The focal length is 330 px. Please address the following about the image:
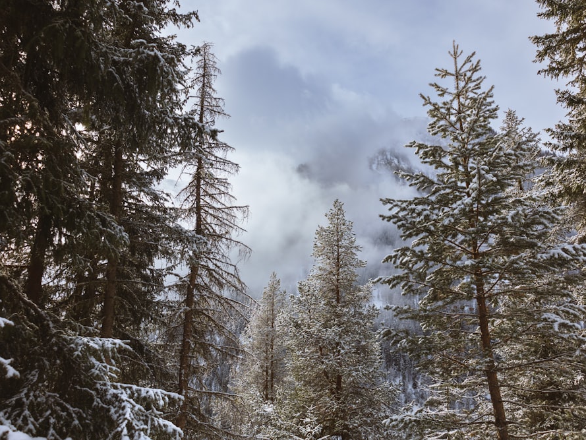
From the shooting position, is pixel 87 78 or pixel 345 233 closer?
pixel 87 78

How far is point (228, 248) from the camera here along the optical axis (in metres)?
11.3

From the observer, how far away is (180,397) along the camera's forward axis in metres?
3.83

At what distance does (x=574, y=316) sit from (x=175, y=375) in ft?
32.4

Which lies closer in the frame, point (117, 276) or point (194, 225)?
point (117, 276)

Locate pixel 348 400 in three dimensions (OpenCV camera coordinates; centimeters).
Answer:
(200, 647, 1193)

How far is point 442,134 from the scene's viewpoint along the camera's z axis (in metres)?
8.50

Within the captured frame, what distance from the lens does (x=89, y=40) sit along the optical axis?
166 inches

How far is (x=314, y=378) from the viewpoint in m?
12.7

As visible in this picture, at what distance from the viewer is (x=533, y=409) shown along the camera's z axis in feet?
25.7

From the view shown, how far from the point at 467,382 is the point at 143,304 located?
8528 mm

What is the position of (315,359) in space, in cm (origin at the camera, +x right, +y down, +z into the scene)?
(83, 514, 1221)

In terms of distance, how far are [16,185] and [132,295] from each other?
21.6 feet

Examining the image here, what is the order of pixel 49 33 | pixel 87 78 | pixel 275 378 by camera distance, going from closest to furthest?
pixel 49 33
pixel 87 78
pixel 275 378

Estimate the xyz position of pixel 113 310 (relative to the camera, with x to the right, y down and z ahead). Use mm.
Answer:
(-4220, 2122, 7864)

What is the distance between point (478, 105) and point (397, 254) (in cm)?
395

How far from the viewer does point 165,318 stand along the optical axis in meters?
10.3

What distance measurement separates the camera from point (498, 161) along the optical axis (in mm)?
7238

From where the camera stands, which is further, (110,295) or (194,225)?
(194,225)

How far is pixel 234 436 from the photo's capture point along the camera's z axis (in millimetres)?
10006

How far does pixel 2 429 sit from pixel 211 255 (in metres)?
8.33

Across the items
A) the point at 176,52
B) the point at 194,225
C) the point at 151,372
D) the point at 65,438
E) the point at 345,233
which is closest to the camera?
the point at 65,438

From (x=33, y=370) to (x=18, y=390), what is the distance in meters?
0.20
